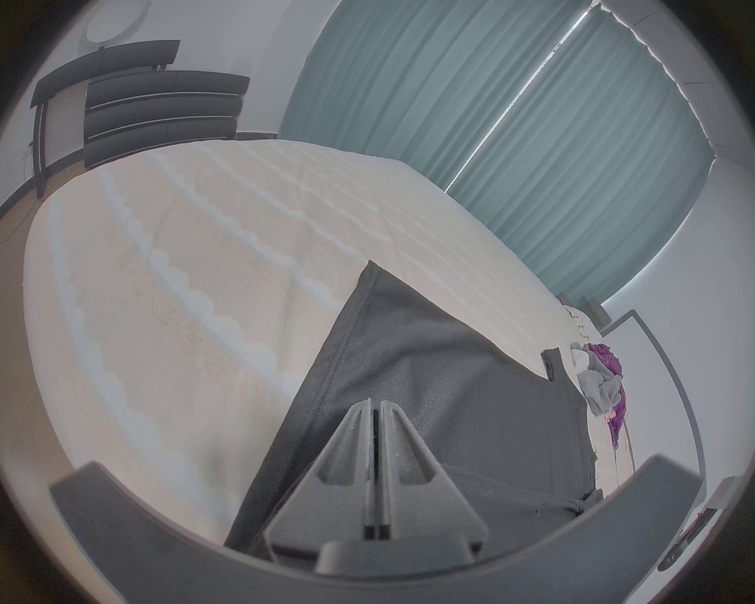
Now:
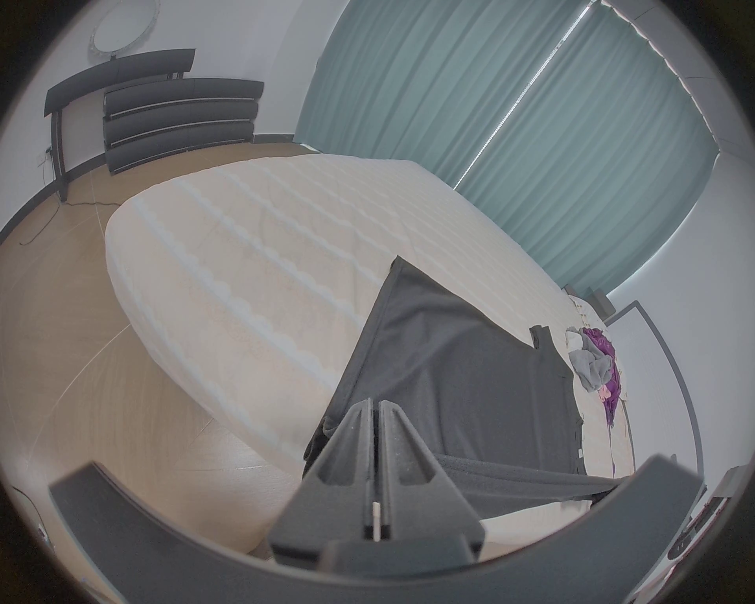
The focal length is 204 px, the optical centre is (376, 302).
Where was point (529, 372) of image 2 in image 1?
[547, 417]
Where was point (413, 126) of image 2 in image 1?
[403, 125]
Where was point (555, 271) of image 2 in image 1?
[549, 279]
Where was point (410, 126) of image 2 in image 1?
[400, 125]
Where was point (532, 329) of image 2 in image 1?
[544, 354]
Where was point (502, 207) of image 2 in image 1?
[496, 211]
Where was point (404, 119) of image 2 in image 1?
[394, 119]
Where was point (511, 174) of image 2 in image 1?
[505, 178]
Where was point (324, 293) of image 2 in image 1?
[225, 330]
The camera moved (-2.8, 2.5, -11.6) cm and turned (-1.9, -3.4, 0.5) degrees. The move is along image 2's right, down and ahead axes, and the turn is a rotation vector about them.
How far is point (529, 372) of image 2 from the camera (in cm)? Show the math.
Match in image 1: (547, 417)
Lens distortion: too large to triangulate
Estimated depth ≈ 33.2 cm
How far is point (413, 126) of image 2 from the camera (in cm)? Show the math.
Match in image 1: (403, 125)
Lens distortion: too large to triangulate
Estimated depth ≈ 127.6 cm
